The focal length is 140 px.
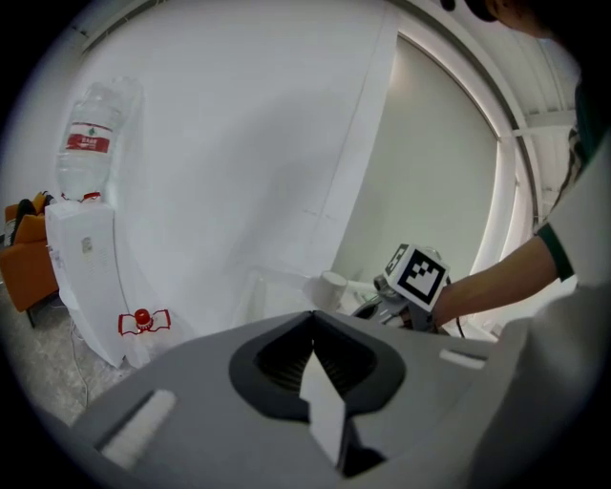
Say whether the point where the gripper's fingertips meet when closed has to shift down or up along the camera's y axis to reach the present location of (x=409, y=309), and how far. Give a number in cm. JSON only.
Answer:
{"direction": "down", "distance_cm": 2.6}

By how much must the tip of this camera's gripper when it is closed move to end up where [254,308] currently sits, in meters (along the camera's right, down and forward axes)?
(-0.130, 0.099, 0.193)

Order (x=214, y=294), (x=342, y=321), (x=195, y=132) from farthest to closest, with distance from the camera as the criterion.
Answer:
(x=214, y=294)
(x=195, y=132)
(x=342, y=321)

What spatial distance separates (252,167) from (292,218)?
192mm

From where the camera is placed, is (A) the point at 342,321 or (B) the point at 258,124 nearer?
(A) the point at 342,321

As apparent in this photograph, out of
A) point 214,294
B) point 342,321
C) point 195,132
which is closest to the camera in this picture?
point 342,321

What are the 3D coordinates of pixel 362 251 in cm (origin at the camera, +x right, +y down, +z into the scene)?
(25.9, 4.5, 65.3)

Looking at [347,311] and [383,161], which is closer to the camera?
[347,311]

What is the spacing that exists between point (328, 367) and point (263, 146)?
48.6 centimetres

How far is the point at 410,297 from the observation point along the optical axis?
136 millimetres

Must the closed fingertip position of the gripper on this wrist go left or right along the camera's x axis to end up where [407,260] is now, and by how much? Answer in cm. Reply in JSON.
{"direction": "right", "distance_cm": 11.0}

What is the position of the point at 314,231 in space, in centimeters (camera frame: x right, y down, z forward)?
(2.3, -3.3, 44.5)

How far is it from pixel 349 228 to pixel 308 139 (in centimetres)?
39.0

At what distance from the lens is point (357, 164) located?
409mm

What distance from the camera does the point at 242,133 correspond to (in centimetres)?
34.7

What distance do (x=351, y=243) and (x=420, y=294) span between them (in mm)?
509

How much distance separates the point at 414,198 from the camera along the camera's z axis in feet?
2.051

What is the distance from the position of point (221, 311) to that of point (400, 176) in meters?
0.986

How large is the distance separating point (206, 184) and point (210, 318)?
19.90 inches

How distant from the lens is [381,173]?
57.4 centimetres

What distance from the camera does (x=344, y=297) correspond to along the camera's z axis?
46.2cm

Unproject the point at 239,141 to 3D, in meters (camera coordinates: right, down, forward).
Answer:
(-0.202, -0.298, 0.353)

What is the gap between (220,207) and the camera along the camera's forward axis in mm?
393

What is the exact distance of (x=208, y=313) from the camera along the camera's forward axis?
1.552 feet

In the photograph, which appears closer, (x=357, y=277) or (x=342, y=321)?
(x=342, y=321)

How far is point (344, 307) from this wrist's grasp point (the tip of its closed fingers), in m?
0.358

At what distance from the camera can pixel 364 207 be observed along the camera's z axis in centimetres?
60.2
